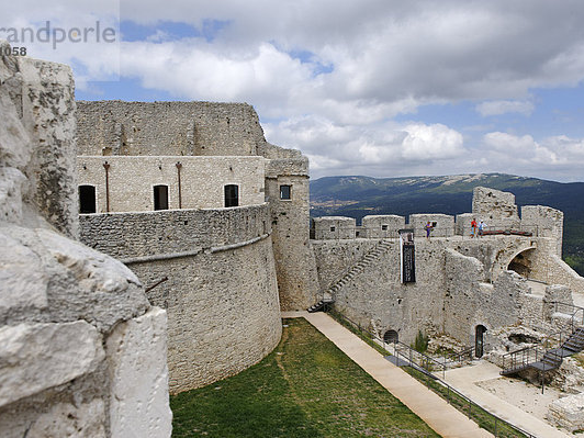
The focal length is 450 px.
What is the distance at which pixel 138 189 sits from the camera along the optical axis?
1731 cm

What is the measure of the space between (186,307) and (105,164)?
798cm

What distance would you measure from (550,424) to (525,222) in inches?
613

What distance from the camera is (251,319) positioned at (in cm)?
1395

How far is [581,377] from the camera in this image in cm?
1331

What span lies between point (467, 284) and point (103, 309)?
823 inches

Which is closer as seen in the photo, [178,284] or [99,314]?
[99,314]

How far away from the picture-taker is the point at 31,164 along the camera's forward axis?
120 inches

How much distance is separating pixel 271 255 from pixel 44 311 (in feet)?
50.7

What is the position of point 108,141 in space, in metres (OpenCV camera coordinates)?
(-8.75, -3.70, 21.03)

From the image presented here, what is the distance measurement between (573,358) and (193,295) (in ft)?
38.7

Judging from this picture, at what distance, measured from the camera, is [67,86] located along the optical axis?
3376 mm

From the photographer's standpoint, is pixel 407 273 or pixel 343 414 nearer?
pixel 343 414

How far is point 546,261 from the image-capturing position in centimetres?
2360

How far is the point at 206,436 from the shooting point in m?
9.61

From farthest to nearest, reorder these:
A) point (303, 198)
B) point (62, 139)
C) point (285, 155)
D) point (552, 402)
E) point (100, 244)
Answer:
point (285, 155), point (303, 198), point (552, 402), point (100, 244), point (62, 139)

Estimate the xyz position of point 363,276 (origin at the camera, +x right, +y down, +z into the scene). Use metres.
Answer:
(3.39, 2.70, 21.18)

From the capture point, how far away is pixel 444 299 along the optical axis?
2252cm

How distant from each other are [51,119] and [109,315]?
1694 millimetres

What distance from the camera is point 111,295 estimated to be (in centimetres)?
244

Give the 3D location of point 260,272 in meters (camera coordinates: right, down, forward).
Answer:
(-1.06, 1.82, 15.07)

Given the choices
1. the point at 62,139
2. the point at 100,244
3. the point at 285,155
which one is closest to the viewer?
the point at 62,139
